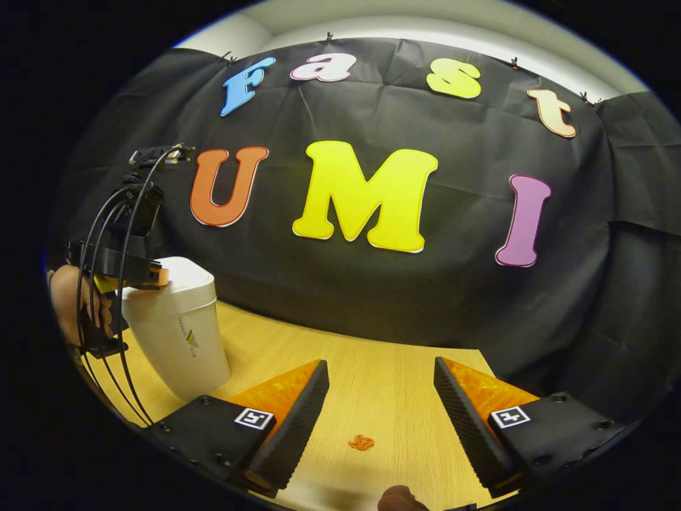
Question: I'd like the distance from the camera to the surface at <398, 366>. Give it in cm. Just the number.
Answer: 55.4

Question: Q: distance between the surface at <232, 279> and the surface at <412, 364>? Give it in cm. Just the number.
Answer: 65.3

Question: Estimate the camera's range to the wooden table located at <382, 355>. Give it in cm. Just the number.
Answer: 60.6

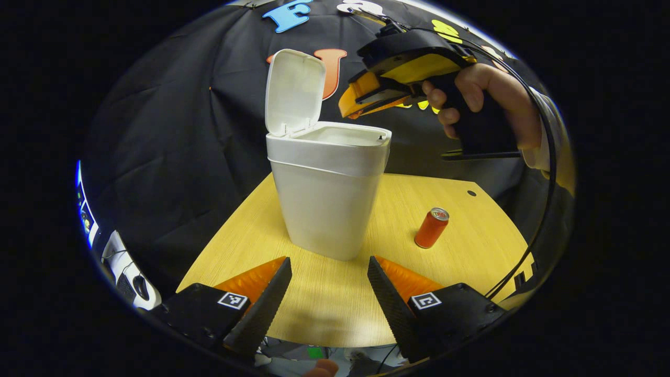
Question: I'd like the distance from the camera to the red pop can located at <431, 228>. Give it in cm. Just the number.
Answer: 34.1

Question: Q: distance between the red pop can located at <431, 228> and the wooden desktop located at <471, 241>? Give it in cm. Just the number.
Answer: 21.3

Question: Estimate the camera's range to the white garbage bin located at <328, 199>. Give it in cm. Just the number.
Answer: 25.4

